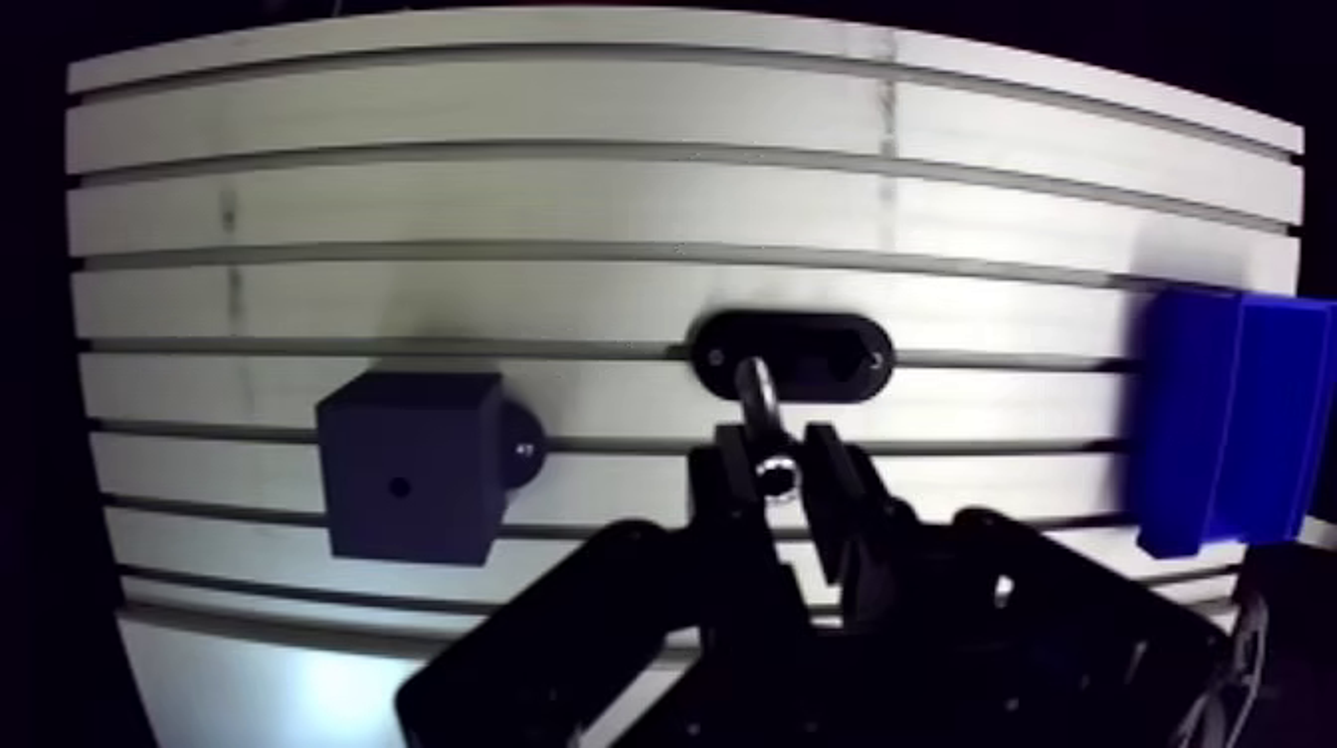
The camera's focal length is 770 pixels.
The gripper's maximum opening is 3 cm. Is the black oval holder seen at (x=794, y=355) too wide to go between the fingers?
yes
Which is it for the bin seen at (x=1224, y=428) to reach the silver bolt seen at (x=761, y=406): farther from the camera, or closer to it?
closer
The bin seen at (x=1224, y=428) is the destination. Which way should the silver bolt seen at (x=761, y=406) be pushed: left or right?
right
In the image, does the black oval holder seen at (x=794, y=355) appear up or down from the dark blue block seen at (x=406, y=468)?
up
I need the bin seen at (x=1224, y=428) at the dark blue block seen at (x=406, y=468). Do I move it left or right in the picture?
left
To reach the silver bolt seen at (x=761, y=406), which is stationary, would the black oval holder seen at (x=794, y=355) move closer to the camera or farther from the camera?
closer
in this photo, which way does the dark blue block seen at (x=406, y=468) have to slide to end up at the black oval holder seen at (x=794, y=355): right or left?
right
